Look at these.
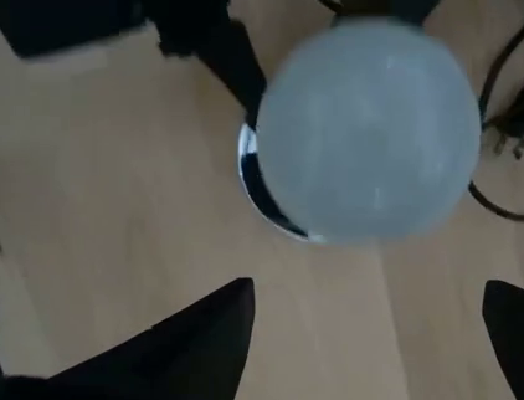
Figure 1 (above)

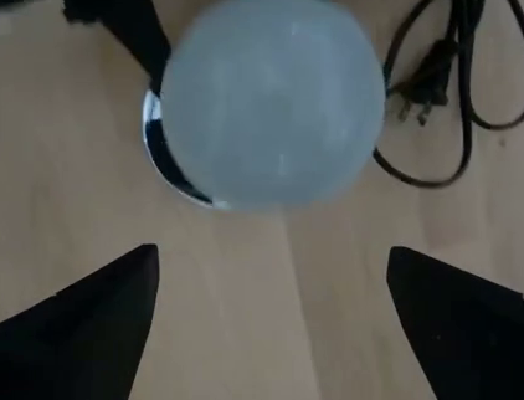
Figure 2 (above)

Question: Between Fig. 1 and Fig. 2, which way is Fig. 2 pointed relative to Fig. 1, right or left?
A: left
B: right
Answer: B

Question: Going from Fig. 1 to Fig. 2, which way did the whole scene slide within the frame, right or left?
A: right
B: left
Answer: B

